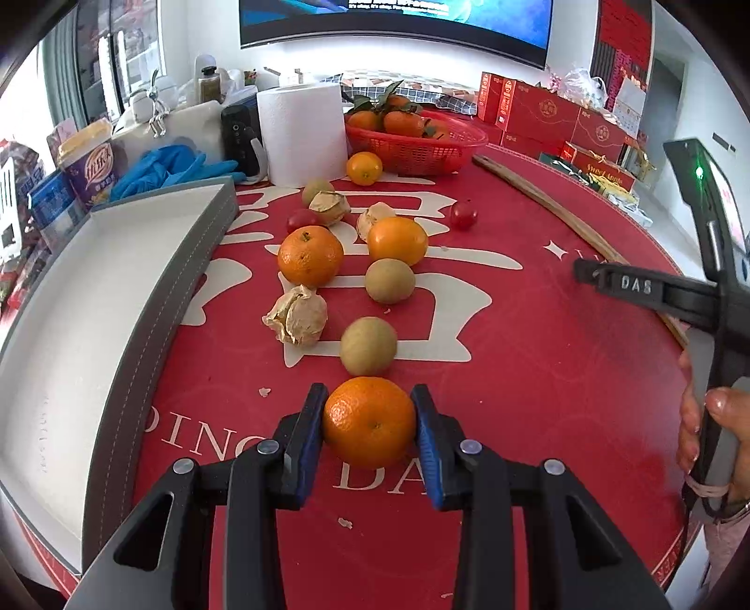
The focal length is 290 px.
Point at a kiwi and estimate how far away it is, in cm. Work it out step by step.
Location: (368, 346)
Endpoints: (339, 346), (397, 346)
Size in pixels = 397 − 339 = 58 px
Actual size ≈ 2.6 cm
Distance from the camera = focal length × actual size ÷ size in pixels = 290 × 2.6 ÷ 58 = 13.0 cm
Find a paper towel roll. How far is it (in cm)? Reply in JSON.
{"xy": [302, 134], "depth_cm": 21.0}
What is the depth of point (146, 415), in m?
0.111
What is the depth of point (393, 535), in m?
0.092
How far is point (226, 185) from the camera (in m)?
0.190
